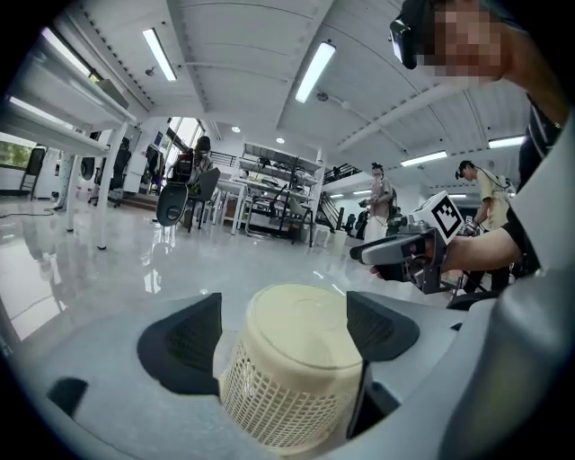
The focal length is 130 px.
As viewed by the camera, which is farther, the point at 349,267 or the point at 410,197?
the point at 410,197

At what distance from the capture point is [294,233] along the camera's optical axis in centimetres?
288.8

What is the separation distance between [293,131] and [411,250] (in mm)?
4135

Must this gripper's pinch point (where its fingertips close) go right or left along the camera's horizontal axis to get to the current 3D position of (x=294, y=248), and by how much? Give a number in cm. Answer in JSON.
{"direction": "right", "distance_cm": 11.0}

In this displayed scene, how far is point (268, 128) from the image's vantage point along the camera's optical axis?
3200 millimetres

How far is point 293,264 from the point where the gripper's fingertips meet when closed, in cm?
111.6

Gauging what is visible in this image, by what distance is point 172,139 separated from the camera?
163.50 inches

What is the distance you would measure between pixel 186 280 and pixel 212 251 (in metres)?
0.528

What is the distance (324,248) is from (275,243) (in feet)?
3.704

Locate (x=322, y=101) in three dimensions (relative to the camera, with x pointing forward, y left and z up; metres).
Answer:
(2.136, -0.747, 2.532)

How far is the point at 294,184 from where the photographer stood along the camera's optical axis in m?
2.910

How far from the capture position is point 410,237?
0.159 meters

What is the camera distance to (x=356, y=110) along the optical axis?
82.77 inches

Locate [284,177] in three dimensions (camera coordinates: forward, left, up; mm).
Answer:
(3156, 45, 1176)

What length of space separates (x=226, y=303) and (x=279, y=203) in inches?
104.62

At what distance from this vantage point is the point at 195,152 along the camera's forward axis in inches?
50.00

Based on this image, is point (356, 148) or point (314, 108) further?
point (356, 148)

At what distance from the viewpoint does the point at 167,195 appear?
1.097m

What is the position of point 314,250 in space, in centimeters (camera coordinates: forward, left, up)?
(217.6, -45.4, -39.3)

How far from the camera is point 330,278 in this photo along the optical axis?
103.5 cm

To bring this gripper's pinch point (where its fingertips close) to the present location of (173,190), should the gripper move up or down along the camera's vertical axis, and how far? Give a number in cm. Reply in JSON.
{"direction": "up", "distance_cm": 42.4}

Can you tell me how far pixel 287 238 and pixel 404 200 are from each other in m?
4.739

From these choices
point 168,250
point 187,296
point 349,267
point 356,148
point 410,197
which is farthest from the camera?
point 410,197

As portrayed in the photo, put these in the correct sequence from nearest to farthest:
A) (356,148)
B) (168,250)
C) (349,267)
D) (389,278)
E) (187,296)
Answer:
(389,278) → (187,296) → (168,250) → (349,267) → (356,148)

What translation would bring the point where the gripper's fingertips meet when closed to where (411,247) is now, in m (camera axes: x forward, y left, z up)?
(0.043, -0.171, 0.023)

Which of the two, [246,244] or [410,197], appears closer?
[246,244]

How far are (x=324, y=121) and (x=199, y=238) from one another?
11.558 feet
